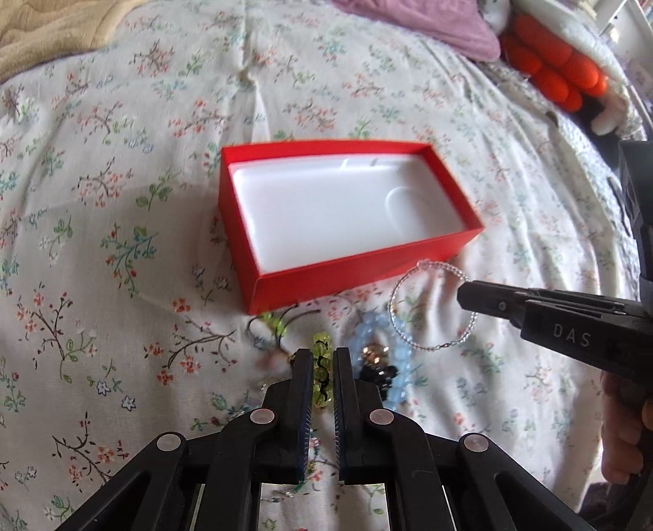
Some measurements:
Estimate the true distance between the flowery sheet at pixel (102, 245) and the red box at pixel (347, 270). No need to be exact. -> about 17 cm
From this vantage point, how far off is the red box at pixel (347, 270)? No need to be exact. -> about 18 cm
Would you say the flowery sheet at pixel (102, 245) or the spot at pixel (300, 32) is farther from the camera? -> the spot at pixel (300, 32)
Work out how far the spot at pixel (227, 132) is from the camera's viewpoint. No need to be exact. -> about 24 cm
Estimate depth: the spot at pixel (469, 80). No need to be exact. -> about 41 cm
